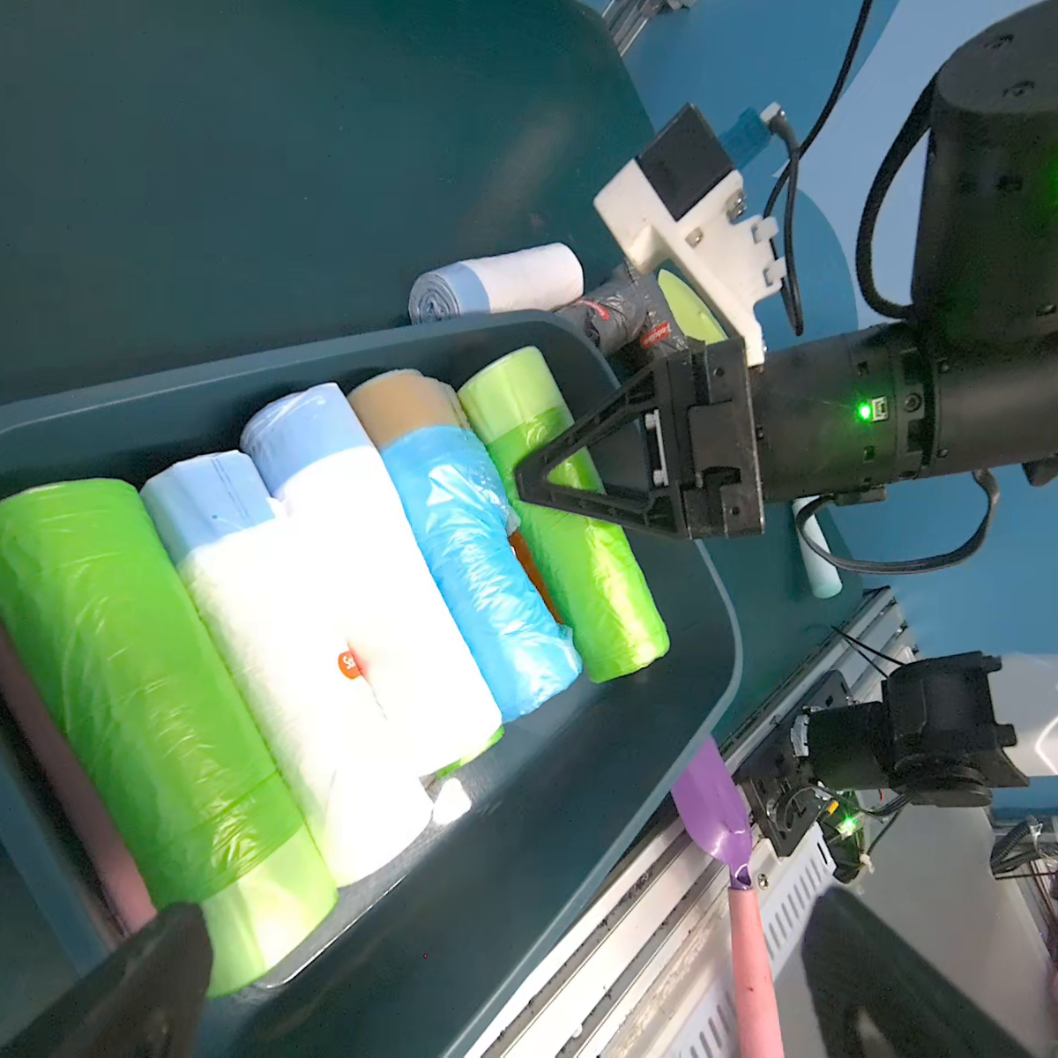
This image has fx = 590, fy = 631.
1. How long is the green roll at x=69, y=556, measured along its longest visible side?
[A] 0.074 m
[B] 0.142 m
[B]
